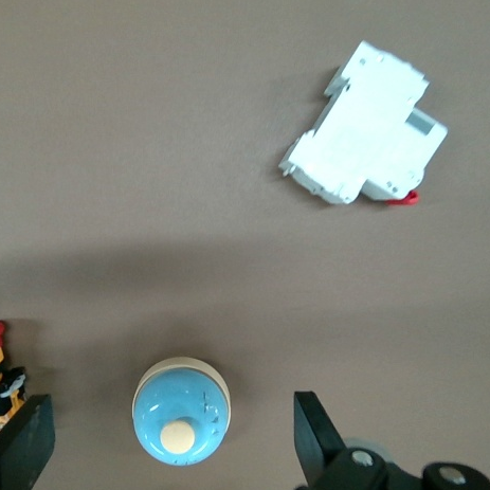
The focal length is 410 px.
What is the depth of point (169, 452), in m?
0.239
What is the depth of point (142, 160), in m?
0.258
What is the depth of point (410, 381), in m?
0.269
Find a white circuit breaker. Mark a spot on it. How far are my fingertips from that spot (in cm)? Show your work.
Where the fingertips would meet: at (173, 400), depth: about 16.4 cm
White circuit breaker: at (370, 144), depth: about 22.0 cm
Forward = object depth - fingertip depth = 22.0 - 16.4 = 5.6 cm
Right of the fingertips: about 10.3 cm
Down from the fingertips: about -11.7 cm
Straight-line distance = sqrt(forward^2 + right^2 + down^2) = sqrt(5.6^2 + 10.3^2 + (-11.7)^2) = 16.6 cm
